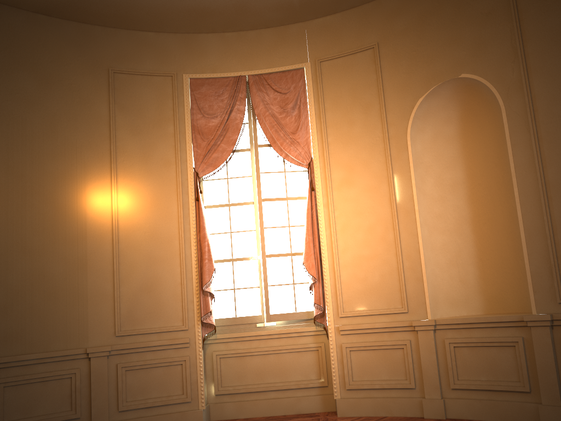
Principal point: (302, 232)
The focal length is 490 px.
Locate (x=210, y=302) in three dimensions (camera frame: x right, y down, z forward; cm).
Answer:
(-97, 73, 509)

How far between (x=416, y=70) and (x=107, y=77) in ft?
10.6

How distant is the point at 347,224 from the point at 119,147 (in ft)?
8.25

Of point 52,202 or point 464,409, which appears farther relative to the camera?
point 52,202

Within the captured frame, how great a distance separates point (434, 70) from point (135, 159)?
3.19 m

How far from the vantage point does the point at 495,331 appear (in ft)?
13.9

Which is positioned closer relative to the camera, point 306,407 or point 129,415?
point 129,415

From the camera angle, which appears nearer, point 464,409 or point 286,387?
point 464,409

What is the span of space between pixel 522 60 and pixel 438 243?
5.93 ft

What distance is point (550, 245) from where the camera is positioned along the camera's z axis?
155 inches

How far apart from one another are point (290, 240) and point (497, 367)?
2.39 meters

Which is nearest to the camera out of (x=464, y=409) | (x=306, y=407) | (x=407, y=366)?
(x=464, y=409)

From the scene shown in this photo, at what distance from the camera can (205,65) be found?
5472 millimetres

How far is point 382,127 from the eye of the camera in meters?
5.01

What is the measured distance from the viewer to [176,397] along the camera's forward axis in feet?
15.9

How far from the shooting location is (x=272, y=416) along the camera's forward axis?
5.09 m

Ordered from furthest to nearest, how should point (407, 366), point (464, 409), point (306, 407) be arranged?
point (306, 407) > point (407, 366) > point (464, 409)

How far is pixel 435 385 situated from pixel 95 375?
3191 millimetres

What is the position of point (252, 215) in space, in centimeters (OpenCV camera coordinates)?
(-57, -19, 544)

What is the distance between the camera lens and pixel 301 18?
5409 millimetres

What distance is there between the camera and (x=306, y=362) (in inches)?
204

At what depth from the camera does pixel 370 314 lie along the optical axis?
15.9 feet

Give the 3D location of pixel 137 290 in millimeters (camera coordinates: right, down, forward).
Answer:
(-1679, 580, 4923)
